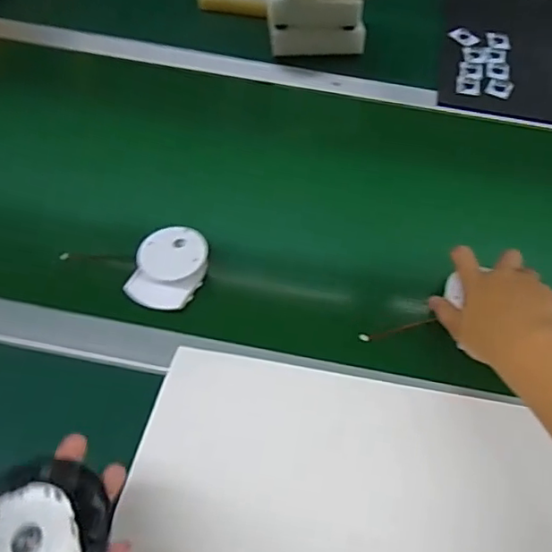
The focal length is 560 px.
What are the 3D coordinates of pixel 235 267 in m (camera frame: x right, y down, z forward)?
(-0.067, -0.017, 0.996)

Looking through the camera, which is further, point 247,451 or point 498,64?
point 498,64

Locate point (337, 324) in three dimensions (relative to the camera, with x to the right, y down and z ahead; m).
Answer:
(0.075, 0.055, 0.660)

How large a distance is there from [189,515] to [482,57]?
72.1cm

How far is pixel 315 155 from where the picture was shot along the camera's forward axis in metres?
0.977

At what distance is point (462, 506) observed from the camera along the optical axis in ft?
1.581

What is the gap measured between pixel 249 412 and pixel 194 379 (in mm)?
59

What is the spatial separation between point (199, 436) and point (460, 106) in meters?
0.559

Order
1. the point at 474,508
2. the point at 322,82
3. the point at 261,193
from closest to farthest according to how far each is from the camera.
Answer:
the point at 474,508 < the point at 322,82 < the point at 261,193

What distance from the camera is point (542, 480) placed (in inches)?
18.61

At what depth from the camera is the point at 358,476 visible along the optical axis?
1.680 feet

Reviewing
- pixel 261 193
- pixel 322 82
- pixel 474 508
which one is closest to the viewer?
pixel 474 508

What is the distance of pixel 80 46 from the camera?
87.6cm

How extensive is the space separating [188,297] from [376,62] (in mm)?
490

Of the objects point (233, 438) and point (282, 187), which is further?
point (282, 187)

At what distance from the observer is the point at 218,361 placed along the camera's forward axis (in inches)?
21.28

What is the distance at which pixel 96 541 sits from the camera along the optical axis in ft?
1.226

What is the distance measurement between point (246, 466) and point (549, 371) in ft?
0.882

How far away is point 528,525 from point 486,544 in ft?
0.123

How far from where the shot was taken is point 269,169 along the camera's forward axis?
0.975m

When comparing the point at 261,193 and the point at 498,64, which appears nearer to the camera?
the point at 498,64

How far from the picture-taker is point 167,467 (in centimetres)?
48.8

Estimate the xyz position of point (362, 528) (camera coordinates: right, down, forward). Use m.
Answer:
(0.075, 0.210, 0.483)
